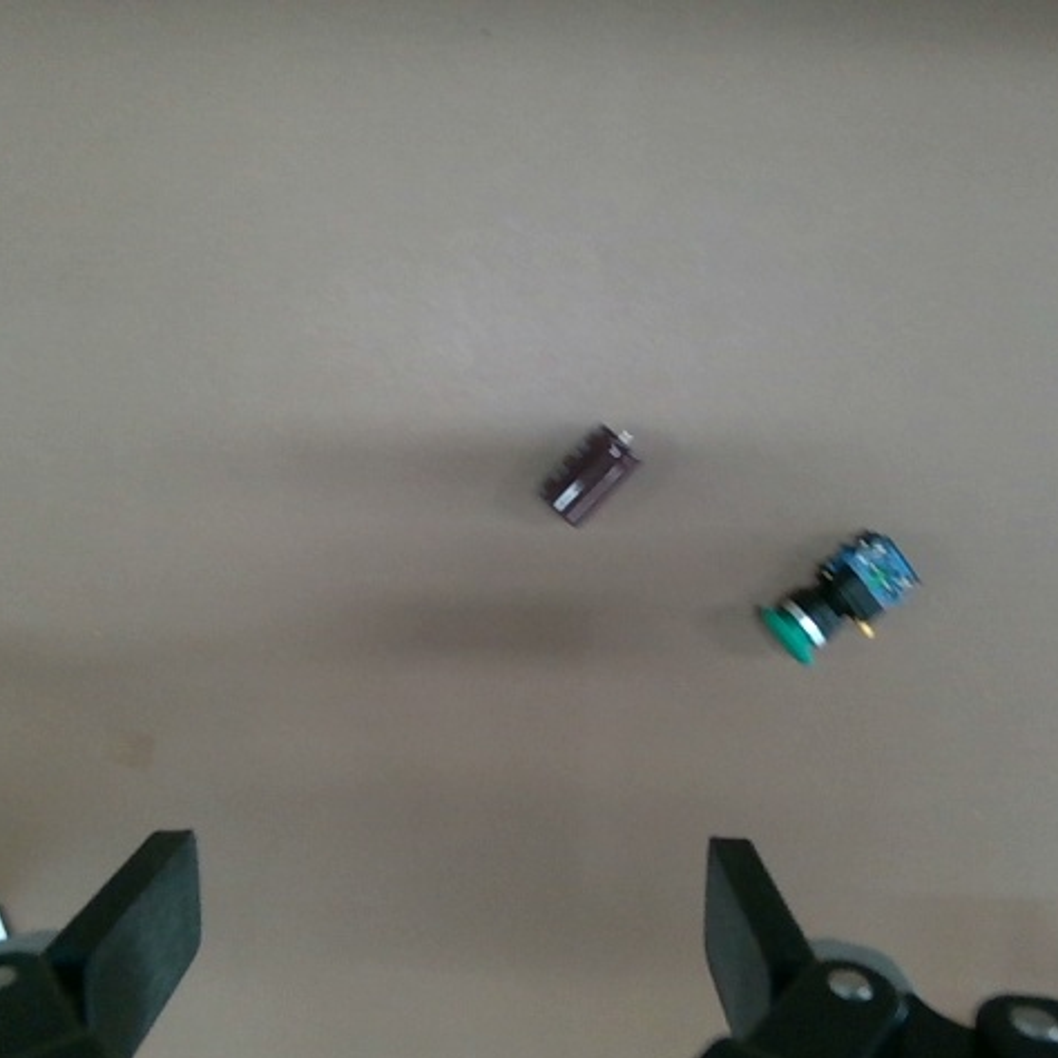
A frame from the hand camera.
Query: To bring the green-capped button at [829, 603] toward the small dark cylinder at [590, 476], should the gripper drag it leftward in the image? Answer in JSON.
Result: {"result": "yes"}
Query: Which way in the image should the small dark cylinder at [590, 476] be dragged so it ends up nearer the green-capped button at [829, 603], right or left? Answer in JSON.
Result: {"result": "right"}
